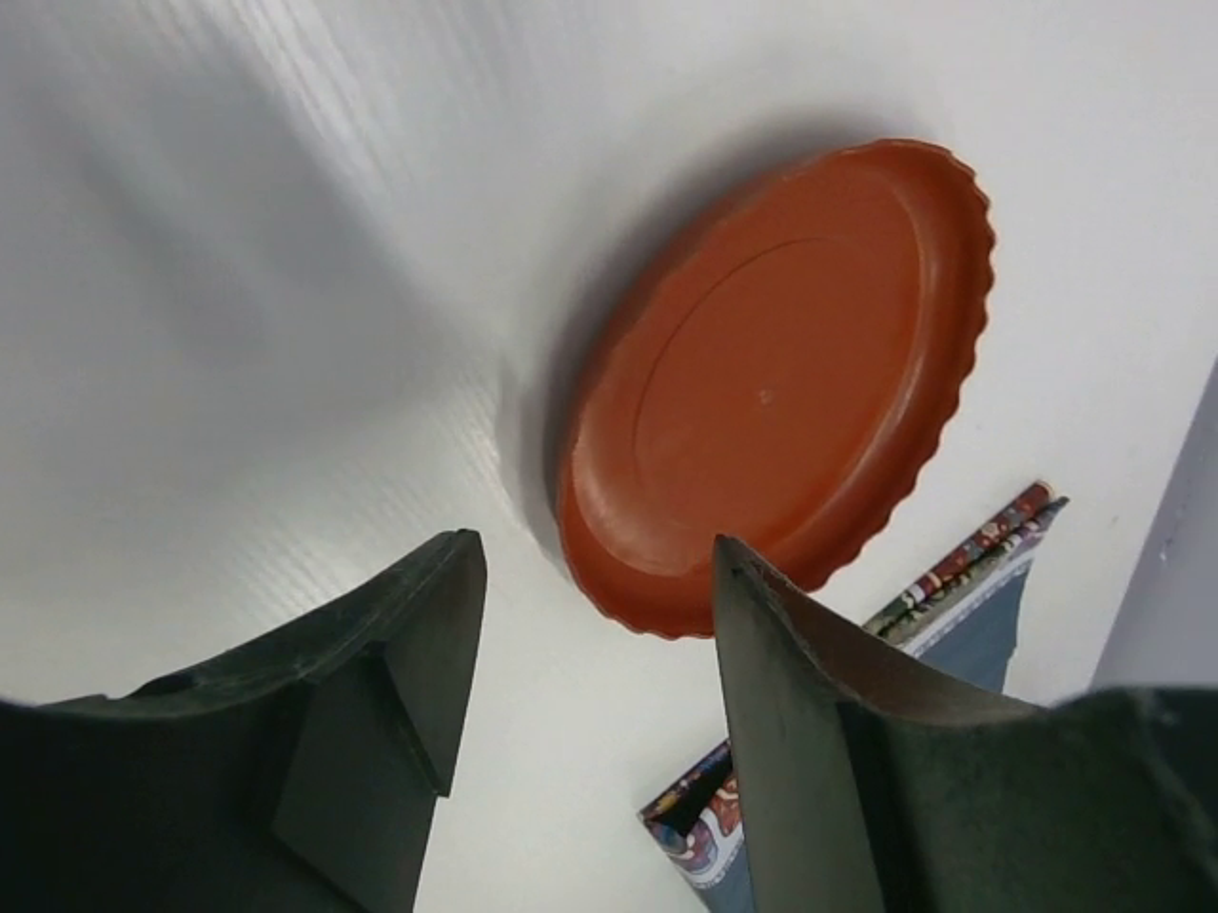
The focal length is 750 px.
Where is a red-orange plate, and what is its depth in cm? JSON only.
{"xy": [767, 394], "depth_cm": 25.1}
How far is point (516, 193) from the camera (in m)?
0.167
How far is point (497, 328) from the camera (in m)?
0.183
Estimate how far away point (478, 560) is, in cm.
14.3
